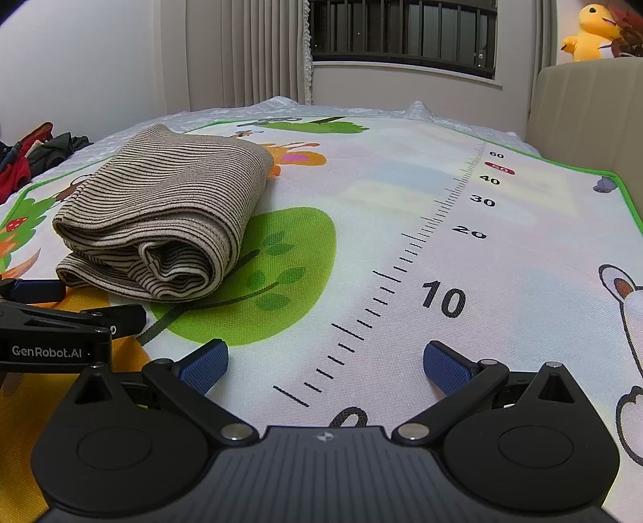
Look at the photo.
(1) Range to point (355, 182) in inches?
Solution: ~13.0 inches
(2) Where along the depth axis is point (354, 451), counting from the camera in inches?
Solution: ~2.0 inches
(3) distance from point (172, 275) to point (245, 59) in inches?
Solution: ~92.9 inches
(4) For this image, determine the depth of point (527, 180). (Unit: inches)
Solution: ~15.4 inches
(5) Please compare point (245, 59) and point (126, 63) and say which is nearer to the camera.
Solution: point (126, 63)
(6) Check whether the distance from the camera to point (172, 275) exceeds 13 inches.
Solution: no
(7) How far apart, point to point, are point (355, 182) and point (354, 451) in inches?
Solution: ~12.3 inches
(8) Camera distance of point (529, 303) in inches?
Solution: ~6.7 inches
